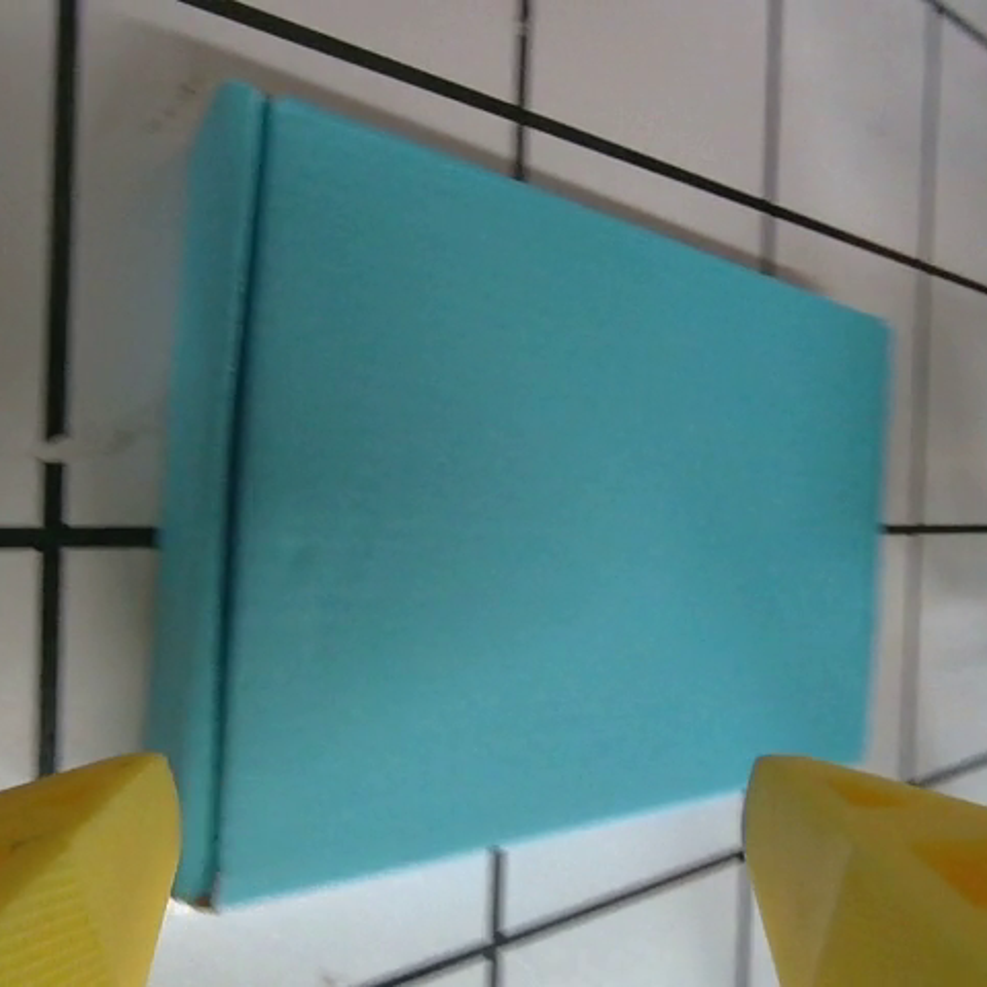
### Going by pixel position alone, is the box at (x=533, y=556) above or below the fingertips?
above

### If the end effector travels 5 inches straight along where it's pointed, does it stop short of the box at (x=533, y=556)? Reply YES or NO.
NO

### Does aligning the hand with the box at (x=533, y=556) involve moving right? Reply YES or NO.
YES

